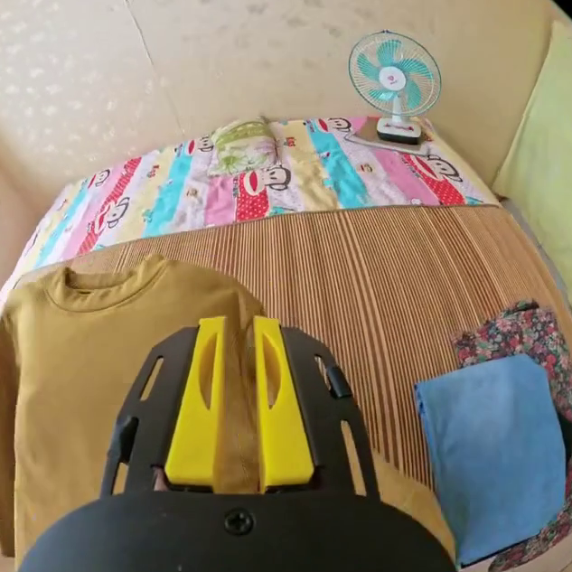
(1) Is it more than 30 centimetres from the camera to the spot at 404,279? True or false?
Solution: True.
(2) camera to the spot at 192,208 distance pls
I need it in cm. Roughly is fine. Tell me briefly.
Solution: The spot at 192,208 is at a depth of 85 centimetres.
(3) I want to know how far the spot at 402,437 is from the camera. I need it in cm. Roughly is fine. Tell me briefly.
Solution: The camera is separated from the spot at 402,437 by 39 centimetres.
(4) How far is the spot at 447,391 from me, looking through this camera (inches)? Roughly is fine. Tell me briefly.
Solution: Seen from the camera, the spot at 447,391 lies at a depth of 15 inches.
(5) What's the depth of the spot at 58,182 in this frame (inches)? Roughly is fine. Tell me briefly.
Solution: The distance between the lens and the spot at 58,182 is 47 inches.
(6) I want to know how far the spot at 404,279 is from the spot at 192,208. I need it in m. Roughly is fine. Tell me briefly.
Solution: The real-world distance between the spot at 404,279 and the spot at 192,208 is approximately 0.71 metres.
